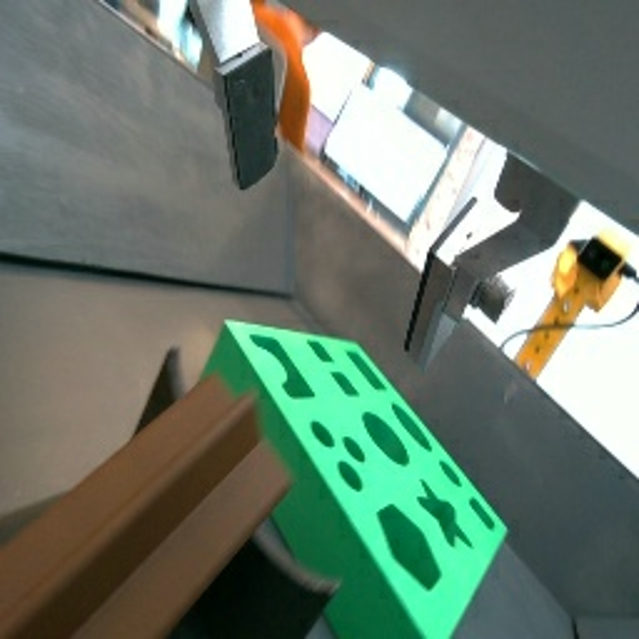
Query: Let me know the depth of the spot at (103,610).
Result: Roughly 12.5 centimetres
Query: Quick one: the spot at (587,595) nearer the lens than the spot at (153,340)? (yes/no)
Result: No
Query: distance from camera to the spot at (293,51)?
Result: Roughly 161.4 centimetres
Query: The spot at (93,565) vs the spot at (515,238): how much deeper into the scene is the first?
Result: Roughly 3.0 centimetres
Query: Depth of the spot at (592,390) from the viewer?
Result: Roughly 158.0 centimetres
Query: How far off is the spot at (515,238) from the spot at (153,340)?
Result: Roughly 31.1 centimetres
